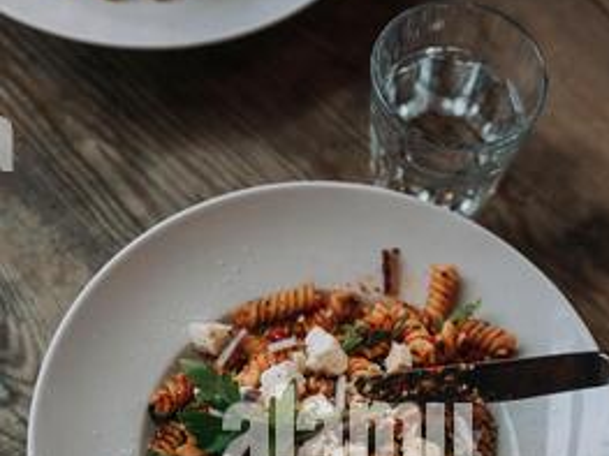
Q1. Need depth of the white plate near column 251, row 267 from the camera.
A1. Along the camera's viewing axis, the white plate near column 251, row 267 is 31.8 inches out.

Q2. Depth reading at the drinking glass near column 452, row 103?
A2. The z-distance from the camera to the drinking glass near column 452, row 103 is 34.5 inches.

Q3. Tell me the distance from the viewpoint to the spot at pixel column 464, row 403.
A3. The distance from the camera to the spot at pixel column 464, row 403 is 30.5 inches.

Q4. Judging by depth only, is the spot at pixel column 320, row 424 nearer to the viewer than the spot at pixel column 17, row 89?
A4. Yes

Q5. Along the viewing direction, how far away is the spot at pixel column 5, row 387?
A5. The range from the camera to the spot at pixel column 5, row 387 is 31.9 inches.

